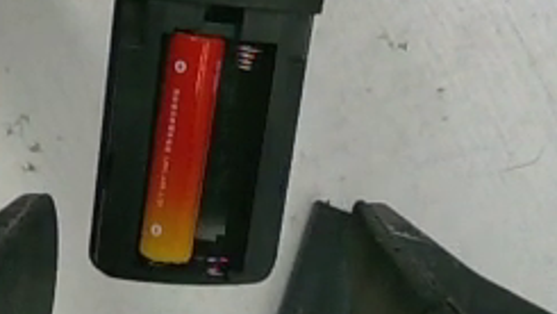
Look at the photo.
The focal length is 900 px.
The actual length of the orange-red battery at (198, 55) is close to 4 centimeters.
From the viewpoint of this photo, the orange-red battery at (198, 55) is 16 centimeters away.
